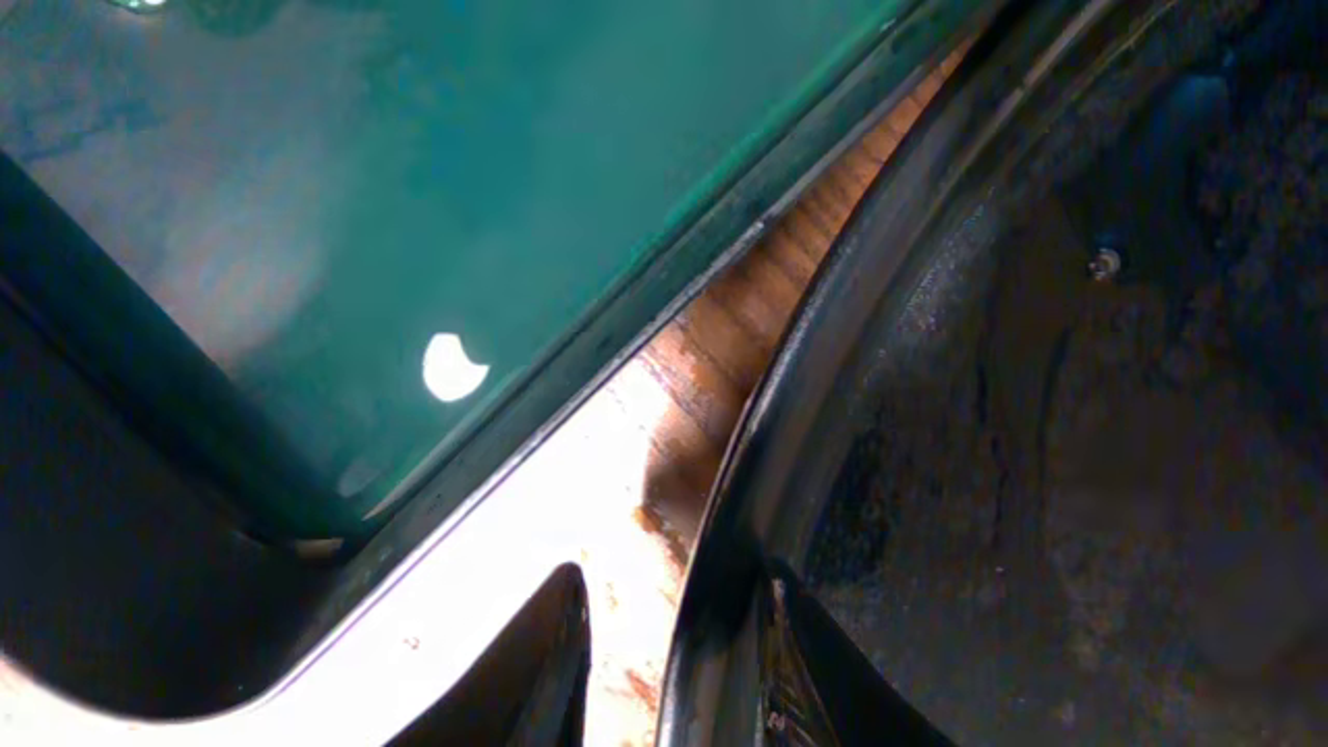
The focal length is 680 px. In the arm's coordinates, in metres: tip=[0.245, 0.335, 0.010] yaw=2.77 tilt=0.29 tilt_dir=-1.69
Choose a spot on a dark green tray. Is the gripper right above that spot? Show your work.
Dark green tray: at (416, 187)
Spot straight below the gripper: (664, 567)
Error right in the picture ≈ -0.039 m
Error up in the picture ≈ 0.061 m
Picture right, in the arm's axes = (cos(yaw), sin(yaw)) = (cos(2.77), sin(2.77)) = (-0.932, 0.363)
Picture up, in the arm's axes = (-sin(yaw), cos(yaw)) = (-0.363, -0.932)
Move = error right × picture right + error up × picture up = -0.039 × (-0.932, 0.363) + 0.061 × (-0.363, -0.932) = (0.014, -0.071) m
New position = tip + move = (0.245, 0.335) + (0.014, -0.071) = (0.259, 0.264) m
Length of the move = √(0.014² + (-0.071)²) = 0.072 m
Lined up (within 0.02 m)? 0.072 ≥ 0.02, so no
